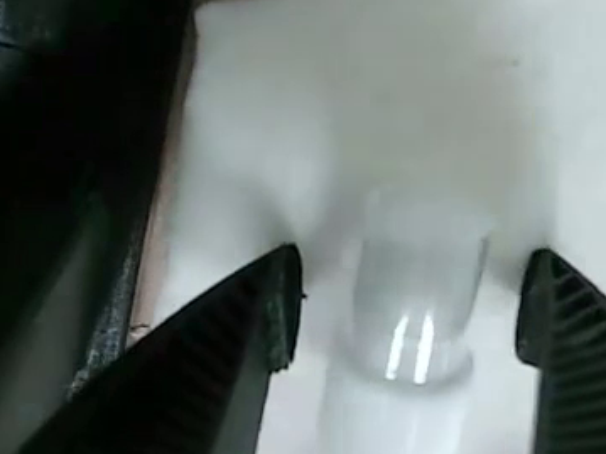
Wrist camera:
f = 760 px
Is the spot at column 595, row 189 nearer than 20 cm to the camera or not? Yes or no? yes
In this image, which is closer: the spot at column 221, row 232 or the spot at column 37, row 7? the spot at column 37, row 7
What distance is the spot at column 375, row 83 from the camera at? No need to be exact. approximately 13 cm
The spot at column 470, row 43 is how far from the camera? No need to be exact. approximately 12 cm
Does the gap between the lens and the spot at column 432, row 5 exceed 24 cm? Yes or no? no
How far off is the spot at column 476, row 161 from whoever took this picture? No need to be exact. approximately 13 cm
